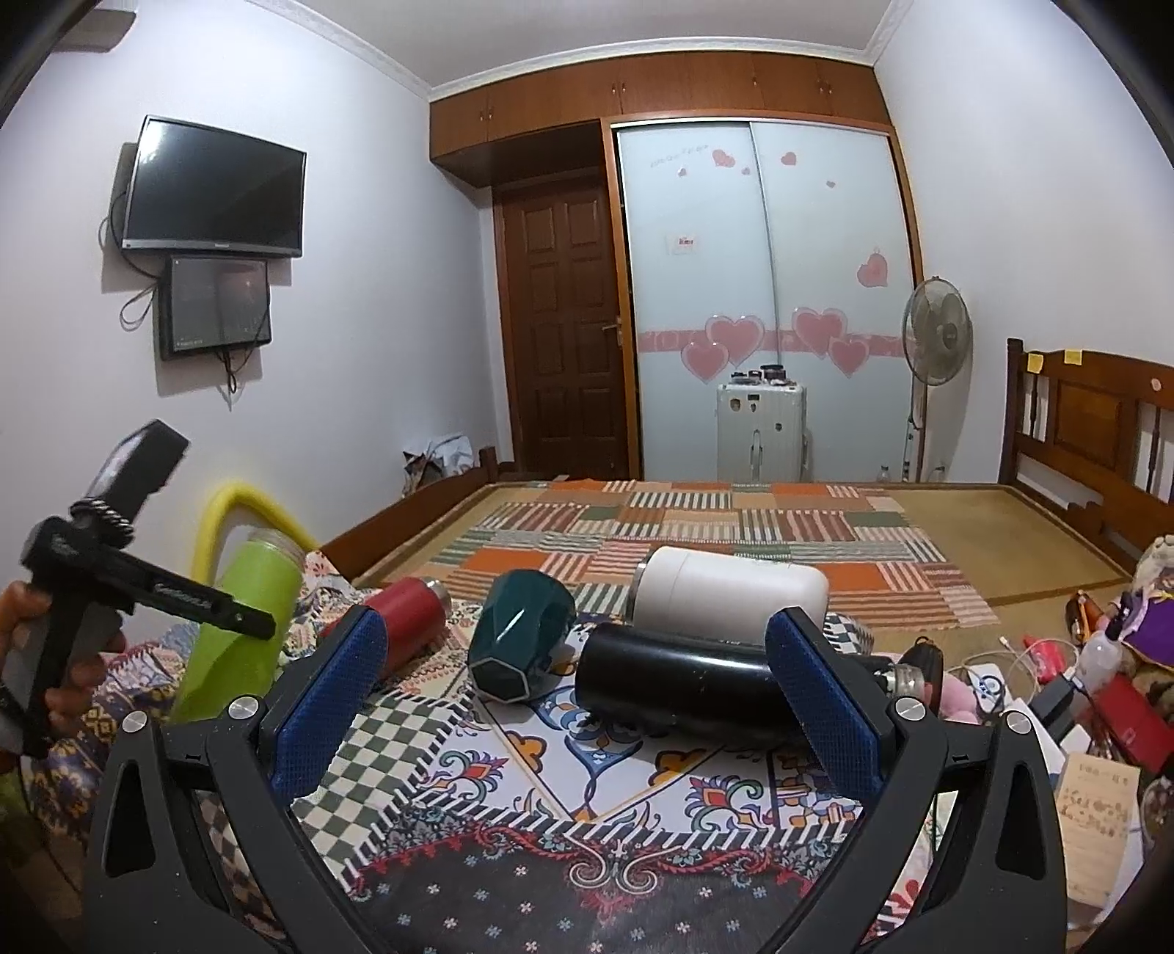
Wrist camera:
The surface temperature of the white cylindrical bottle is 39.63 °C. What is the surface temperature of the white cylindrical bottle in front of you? 39.63 °C
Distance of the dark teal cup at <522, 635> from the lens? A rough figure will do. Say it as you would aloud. Twenty-nine centimetres
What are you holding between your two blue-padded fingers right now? Nothing
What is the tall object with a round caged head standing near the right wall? A standing fan
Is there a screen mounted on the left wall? Yes, a screen is mounted on the left wall.
